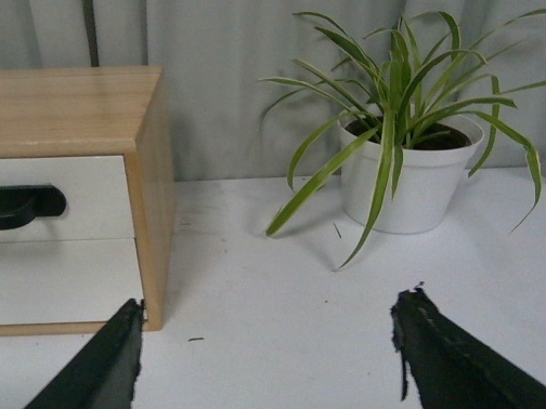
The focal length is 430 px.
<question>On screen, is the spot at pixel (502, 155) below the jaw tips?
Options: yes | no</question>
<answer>no</answer>
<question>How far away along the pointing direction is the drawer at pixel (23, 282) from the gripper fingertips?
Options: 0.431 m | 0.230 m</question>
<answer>0.230 m</answer>
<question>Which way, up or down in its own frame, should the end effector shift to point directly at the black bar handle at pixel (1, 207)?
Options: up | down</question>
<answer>down</answer>
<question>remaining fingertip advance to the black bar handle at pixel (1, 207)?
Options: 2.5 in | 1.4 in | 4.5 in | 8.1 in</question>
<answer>8.1 in</answer>
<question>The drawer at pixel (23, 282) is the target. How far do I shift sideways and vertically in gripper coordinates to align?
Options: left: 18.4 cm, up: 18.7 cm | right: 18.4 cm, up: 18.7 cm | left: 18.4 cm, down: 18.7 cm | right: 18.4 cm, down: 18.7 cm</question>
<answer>left: 18.4 cm, down: 18.7 cm</answer>
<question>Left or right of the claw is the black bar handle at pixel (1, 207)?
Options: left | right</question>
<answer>left</answer>
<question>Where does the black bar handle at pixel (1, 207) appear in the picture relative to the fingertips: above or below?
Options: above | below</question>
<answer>above</answer>
